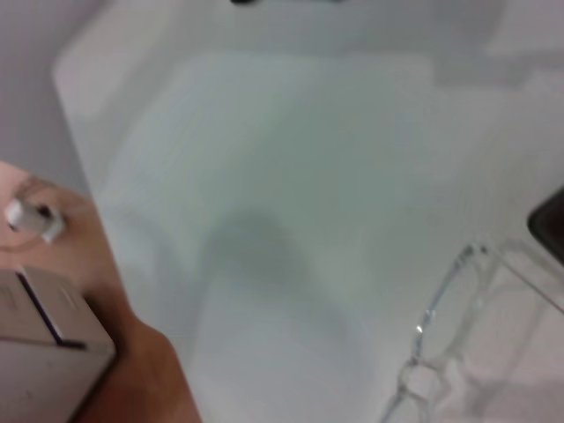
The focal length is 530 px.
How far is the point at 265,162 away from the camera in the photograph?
0.410 meters

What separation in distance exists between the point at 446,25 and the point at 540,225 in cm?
16.7

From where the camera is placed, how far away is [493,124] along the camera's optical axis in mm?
328

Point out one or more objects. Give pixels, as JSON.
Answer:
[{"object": "clear glasses", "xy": [458, 335]}]

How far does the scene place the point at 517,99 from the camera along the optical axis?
327mm

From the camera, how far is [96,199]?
0.497m

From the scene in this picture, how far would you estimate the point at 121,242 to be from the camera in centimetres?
45.7

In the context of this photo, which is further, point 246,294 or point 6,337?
point 6,337

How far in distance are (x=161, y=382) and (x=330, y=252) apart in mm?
1093

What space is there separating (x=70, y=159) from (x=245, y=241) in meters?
0.502

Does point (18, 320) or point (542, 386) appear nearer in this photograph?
point (542, 386)

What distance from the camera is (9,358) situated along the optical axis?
41.44 inches

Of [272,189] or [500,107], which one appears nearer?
[500,107]

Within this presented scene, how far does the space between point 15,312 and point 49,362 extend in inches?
5.19

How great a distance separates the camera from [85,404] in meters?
1.411

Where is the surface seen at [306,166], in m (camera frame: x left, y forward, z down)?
(-0.013, 0.388, -0.033)

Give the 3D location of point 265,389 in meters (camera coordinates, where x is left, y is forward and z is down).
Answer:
(0.014, 0.337, 0.111)

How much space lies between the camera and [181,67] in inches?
20.04
